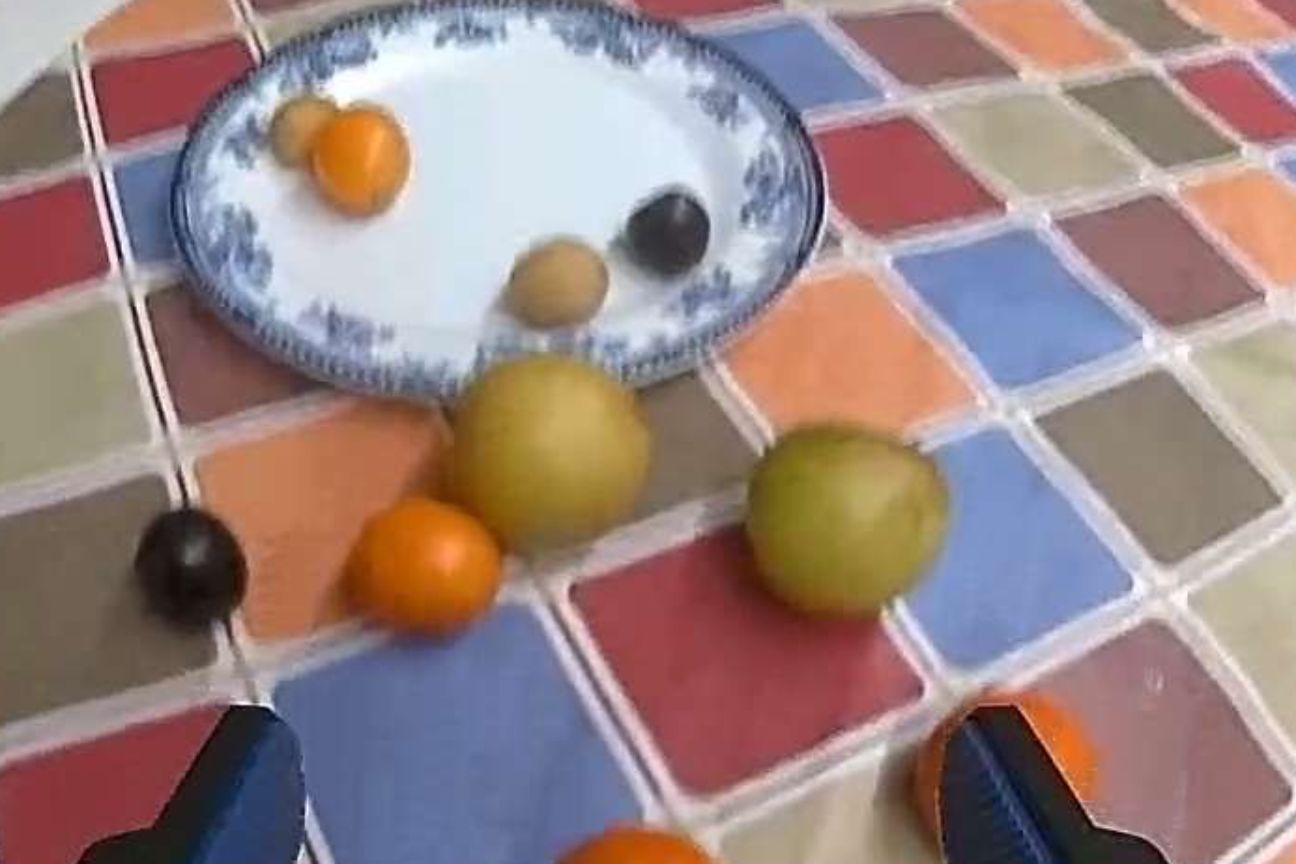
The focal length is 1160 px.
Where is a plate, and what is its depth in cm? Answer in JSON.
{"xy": [547, 116], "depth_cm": 41.3}
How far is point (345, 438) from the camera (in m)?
0.311
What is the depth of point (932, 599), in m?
0.291
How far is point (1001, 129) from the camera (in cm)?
44.3
